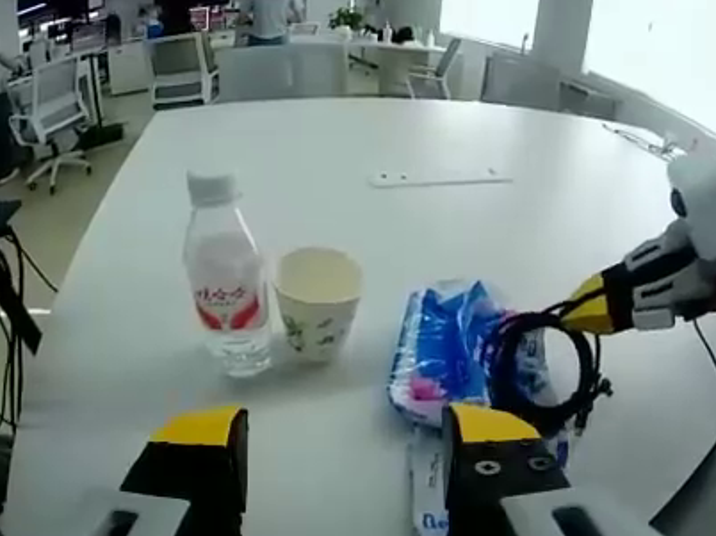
(1) If you cut out the blue soft pack and the paper cup and pasted them in a row reversing their left-to-right order, which would be leftmost, the paper cup or the blue soft pack?
Solution: The blue soft pack.
(2) If a vertical line swept across the image from left to right, which would it hit last: the paper cup or the thin pale strip?
Solution: The thin pale strip.
(3) If a depth map placed the thin pale strip at the distance where the paper cup really is, would the mapped distance for the thin pale strip be too low or too high?
Solution: Too low.
